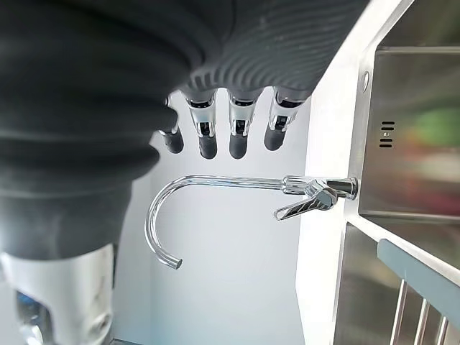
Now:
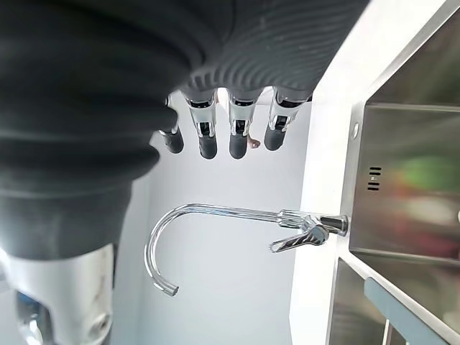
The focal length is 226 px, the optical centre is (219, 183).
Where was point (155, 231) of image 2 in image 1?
[154, 206]
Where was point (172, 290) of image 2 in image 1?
[175, 263]
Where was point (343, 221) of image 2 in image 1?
[353, 184]
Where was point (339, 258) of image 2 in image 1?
[348, 223]
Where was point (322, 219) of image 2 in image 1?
[329, 183]
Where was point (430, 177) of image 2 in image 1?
[447, 130]
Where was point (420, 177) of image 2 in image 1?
[437, 131]
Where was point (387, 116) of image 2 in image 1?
[401, 64]
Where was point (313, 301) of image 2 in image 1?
[320, 268]
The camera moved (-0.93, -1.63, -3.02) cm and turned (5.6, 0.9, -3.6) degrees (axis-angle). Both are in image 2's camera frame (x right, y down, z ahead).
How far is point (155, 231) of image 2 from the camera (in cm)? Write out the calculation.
In image 1: (154, 206)
Lens distortion: small
Corrected for the turn = (154, 206) rotated by (-5.6, -0.9, 3.6) degrees = (147, 224)
Disparity in x = 147 - 155 = -8 px, too small to triangulate
Depth ≈ 51.0 cm
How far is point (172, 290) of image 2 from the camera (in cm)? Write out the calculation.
In image 1: (175, 263)
Lens distortion: small
Corrected for the turn = (175, 263) rotated by (-5.6, -0.9, 3.6) degrees = (164, 286)
Disparity in x = 164 - 172 = -8 px, too small to triangulate
Depth ≈ 45.6 cm
